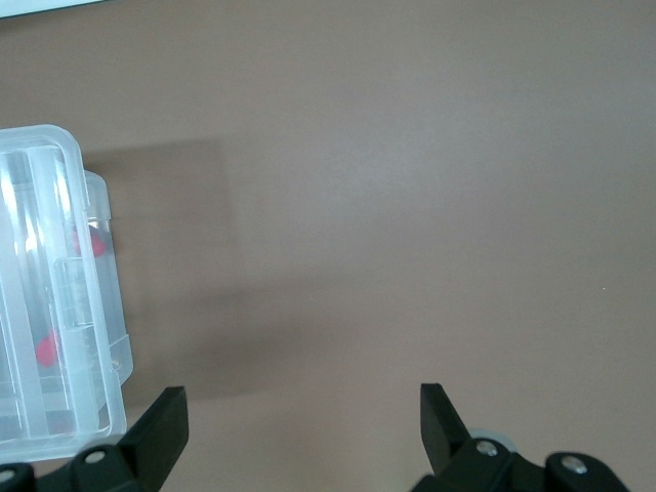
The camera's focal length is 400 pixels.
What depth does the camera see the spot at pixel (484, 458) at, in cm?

10.0 centimetres

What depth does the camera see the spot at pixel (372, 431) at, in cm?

66.2 centimetres

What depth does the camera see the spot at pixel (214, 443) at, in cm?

66.2 centimetres

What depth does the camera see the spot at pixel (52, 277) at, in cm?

49.4 centimetres

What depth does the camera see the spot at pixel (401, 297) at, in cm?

64.3 centimetres

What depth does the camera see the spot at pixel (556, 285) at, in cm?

64.3 centimetres

